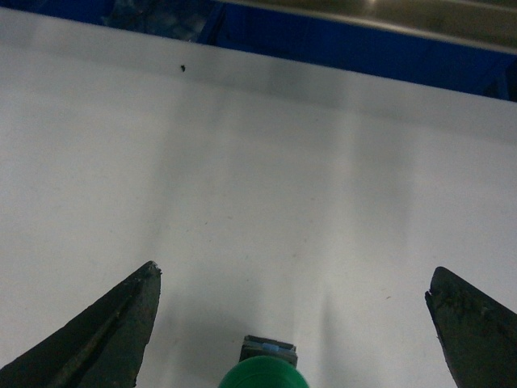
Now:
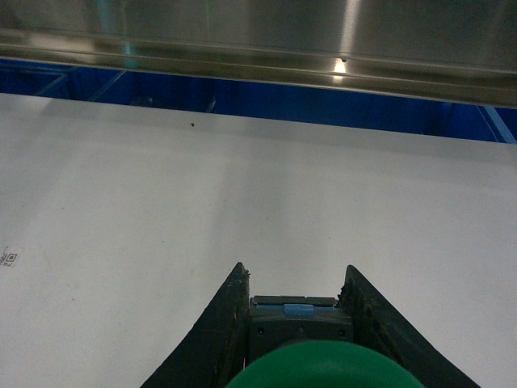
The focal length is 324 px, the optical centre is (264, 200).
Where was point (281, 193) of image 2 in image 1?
[317, 208]
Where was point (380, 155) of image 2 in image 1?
[477, 142]
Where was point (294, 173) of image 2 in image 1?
[339, 170]
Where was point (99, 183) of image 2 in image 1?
[36, 173]
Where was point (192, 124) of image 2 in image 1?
[182, 68]
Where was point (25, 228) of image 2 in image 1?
out of view
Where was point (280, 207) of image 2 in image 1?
[315, 233]
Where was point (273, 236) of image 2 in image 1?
[301, 287]
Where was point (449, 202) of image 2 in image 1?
out of view
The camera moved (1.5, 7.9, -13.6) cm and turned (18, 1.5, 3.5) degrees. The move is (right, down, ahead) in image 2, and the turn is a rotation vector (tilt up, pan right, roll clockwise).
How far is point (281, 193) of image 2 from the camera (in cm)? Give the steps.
Same point in image 1: (317, 208)
Lens distortion: small
With the camera's turn undone = (317, 208) rotated by (-18, -1.5, -3.5) degrees = (315, 311)
Disparity in y = 311 - 193 = 118 px
Pixels from centre = 311 - 200 = 111 px
Depth = (focal length · move down - pixels from centre · move ahead) / disparity = (324 · 7.9 - 111 · (-13.6)) / 118 = (2559.6 - (-1509.6)) / 118 = 4069.2 / 118 = 34.5 cm
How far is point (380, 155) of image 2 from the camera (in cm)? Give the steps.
Same point in image 1: (477, 142)
Lens distortion: small
With the camera's turn undone = (477, 142) rotated by (-18, -1.5, -3.5) degrees = (462, 232)
Disparity in x = 462 - 380 = 82 px
Pixels from centre = 462 - 264 = 198 px
Depth = (focal length · move right - pixels from centre · move ahead) / disparity = (324 · 1.5 - 198 · (-13.6)) / 82 = (486 - (-2692.8)) / 82 = 3178.8 / 82 = 38.8 cm
